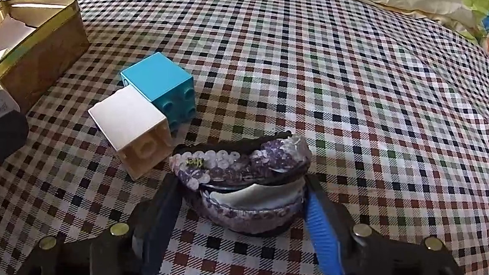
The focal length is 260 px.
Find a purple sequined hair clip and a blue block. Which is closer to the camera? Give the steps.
Purple sequined hair clip: at (243, 172), depth ≈ 11.1 cm
Blue block: at (161, 84), depth ≈ 14.3 cm
Depths: 11.1 < 14.3
Answer: purple sequined hair clip
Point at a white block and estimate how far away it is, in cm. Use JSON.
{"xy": [132, 130], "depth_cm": 11.9}
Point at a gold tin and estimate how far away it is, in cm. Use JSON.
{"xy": [39, 42], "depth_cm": 15.2}
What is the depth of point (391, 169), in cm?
14.8
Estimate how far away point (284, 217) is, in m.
0.102
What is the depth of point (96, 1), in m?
0.291
